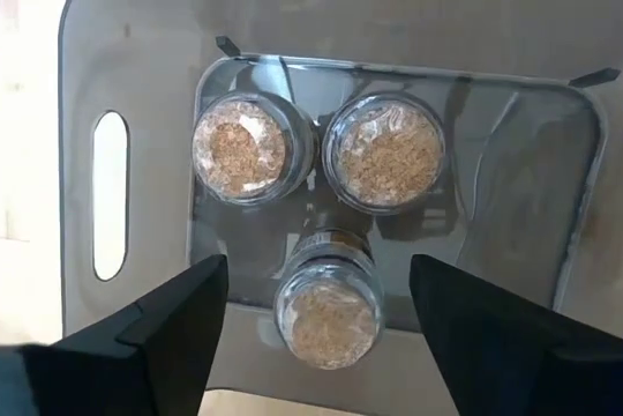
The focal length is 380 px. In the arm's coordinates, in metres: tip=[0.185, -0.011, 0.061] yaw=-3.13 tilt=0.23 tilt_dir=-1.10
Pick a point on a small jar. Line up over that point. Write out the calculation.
Small jar: pixel (254, 140)
Spot straight below the gripper: (317, 259)
Error right in the image ≈ -0.020 m
Error up in the image ≈ 0.039 m
Image right, in the arm's axes = (cos(yaw), sin(yaw)) = (cos(-3.13), sin(-3.13)) = (-1.000, -0.012)
Image up, in the arm's axes = (-sin(yaw), cos(yaw)) = (0.012, -1.000)
Move = error right × image right + error up × image up = -0.020 × (-1.000, -0.012) + 0.039 × (0.012, -1.000) = (0.020, -0.039) m
New position = tip + move = (0.185, -0.011) + (0.020, -0.039) = (0.205, -0.050) m
Distance to move = √(0.020² + (-0.039)²) = 0.044 m
Lined up before the move (within 0.02 m)? 0.044 ≥ 0.02, so no
